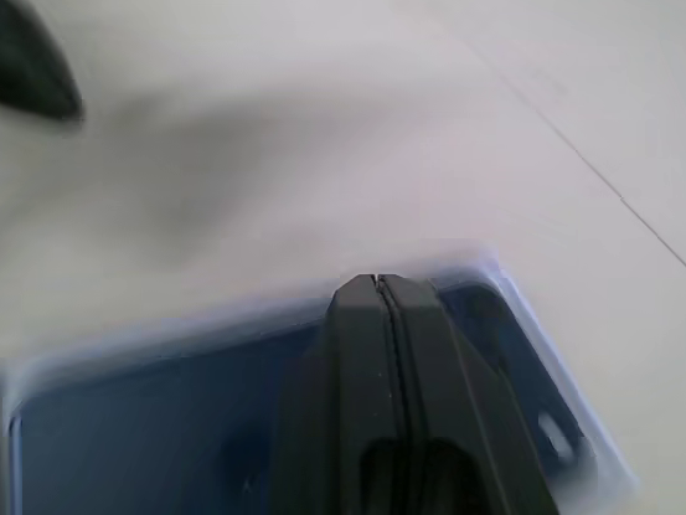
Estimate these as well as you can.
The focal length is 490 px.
is the surface at (15,418) further away than 9 inches from cam
Return JSON. -> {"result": false}
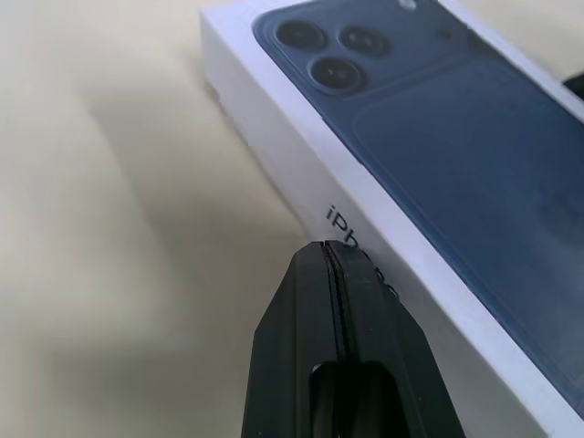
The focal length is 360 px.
is the surface at (420,294) further away than 1 inch from cam
Return JSON. -> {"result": true}
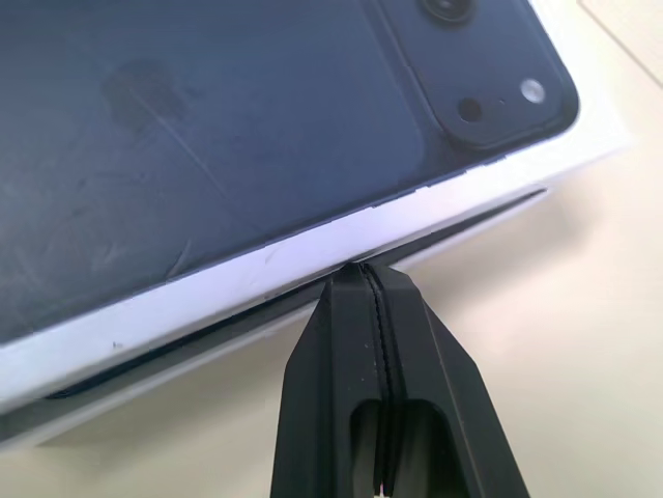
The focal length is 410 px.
is the surface at (139,146) further away than 1.8 inches from cam
Return JSON. -> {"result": true}
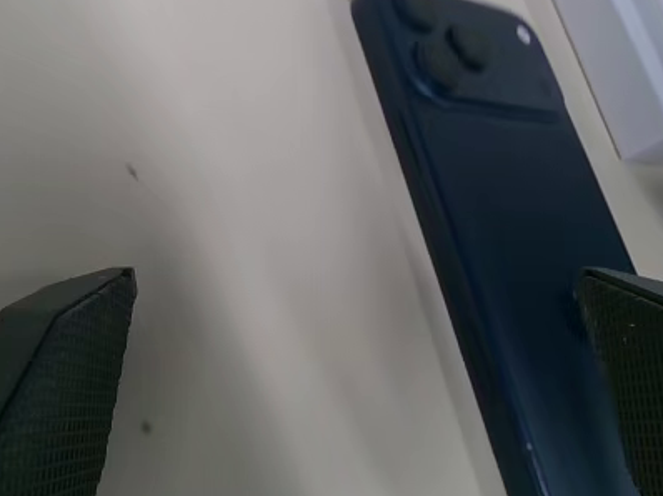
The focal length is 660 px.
is the surface at (94,308) further away than 2.5 inches from cam
Return JSON. -> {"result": true}
